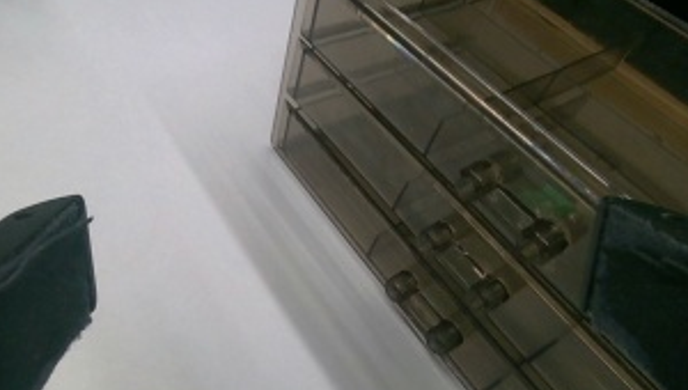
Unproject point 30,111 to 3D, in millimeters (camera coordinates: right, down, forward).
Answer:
(-162, -43, 241)

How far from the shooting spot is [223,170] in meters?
0.246

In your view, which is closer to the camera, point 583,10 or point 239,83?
point 583,10

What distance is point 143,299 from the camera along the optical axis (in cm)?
19.5

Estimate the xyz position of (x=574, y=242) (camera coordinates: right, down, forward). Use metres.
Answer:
(0.062, 0.013, 0.143)

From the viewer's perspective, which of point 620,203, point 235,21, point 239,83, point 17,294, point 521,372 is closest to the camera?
point 17,294

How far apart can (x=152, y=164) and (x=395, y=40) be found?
5.37 inches

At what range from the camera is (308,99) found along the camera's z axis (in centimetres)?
22.2

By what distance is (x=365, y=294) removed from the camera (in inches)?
8.71

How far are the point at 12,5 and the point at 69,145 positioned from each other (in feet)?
0.432

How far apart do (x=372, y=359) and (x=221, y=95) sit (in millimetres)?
166

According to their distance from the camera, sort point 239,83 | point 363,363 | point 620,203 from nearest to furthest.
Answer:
point 620,203
point 363,363
point 239,83

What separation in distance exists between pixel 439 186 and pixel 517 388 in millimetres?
76

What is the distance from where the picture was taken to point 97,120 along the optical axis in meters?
0.247

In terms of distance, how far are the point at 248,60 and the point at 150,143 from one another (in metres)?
0.091

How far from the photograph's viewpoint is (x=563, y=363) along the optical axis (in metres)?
0.163

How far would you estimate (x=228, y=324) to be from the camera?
19.8 cm

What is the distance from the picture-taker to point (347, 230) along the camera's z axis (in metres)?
0.232

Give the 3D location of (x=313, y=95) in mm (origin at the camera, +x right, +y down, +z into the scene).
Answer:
(-14, -44, 219)

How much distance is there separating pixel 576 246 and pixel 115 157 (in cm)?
20.1

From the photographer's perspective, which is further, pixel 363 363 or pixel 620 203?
pixel 363 363

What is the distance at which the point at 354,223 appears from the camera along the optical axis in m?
0.226
